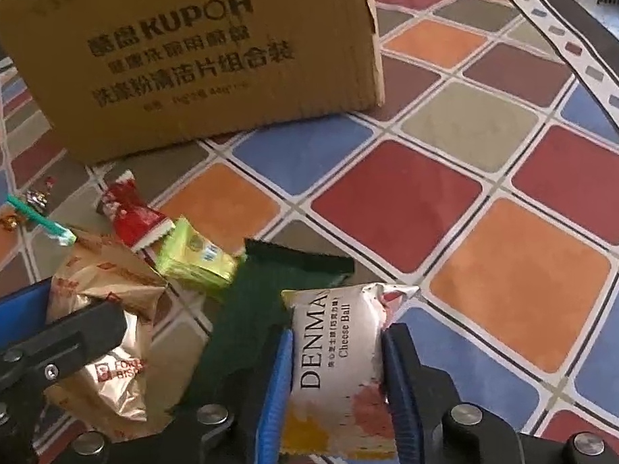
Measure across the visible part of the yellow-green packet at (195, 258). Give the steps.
Actual size ≈ 2.4 cm
Endpoints: (177, 282), (210, 241)
Size in the image = √((210 - 177)² + (282 - 241)²) = 53 px
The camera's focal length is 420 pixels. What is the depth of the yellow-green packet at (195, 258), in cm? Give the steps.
Distance from the camera = focal length · actual size / size in the image = 420 · 2.4 / 53 = 19.0 cm
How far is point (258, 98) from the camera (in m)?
0.241
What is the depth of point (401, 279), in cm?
18.1
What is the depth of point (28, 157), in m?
0.321
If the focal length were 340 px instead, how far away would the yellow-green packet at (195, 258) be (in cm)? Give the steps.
Distance from the camera = focal length · actual size / size in the image = 340 · 2.4 / 53 = 15.4 cm
